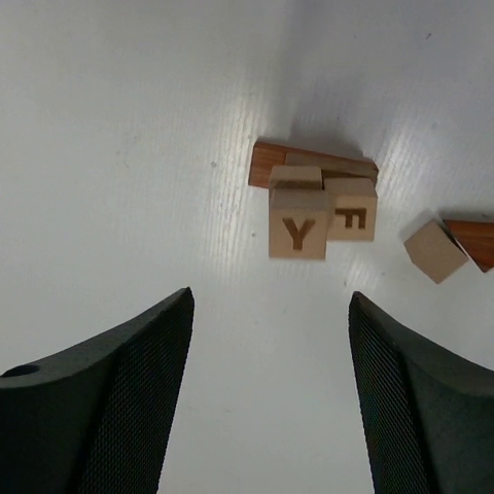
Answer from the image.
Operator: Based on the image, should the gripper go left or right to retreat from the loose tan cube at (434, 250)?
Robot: Left.
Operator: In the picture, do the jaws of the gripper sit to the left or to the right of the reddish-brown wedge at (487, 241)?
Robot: Left.
